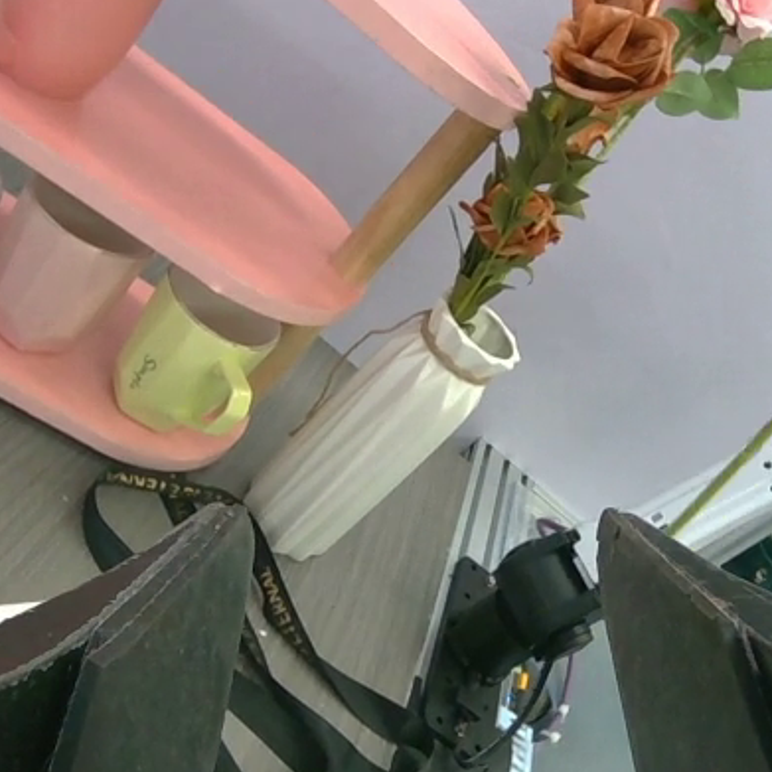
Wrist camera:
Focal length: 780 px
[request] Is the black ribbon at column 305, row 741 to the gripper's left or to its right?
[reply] left
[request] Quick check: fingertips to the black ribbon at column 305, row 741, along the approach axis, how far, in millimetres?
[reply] 83 millimetres
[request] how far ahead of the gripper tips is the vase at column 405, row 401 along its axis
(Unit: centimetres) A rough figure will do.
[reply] 26 centimetres
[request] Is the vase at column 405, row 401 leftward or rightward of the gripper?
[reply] left
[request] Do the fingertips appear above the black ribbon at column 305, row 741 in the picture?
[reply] yes
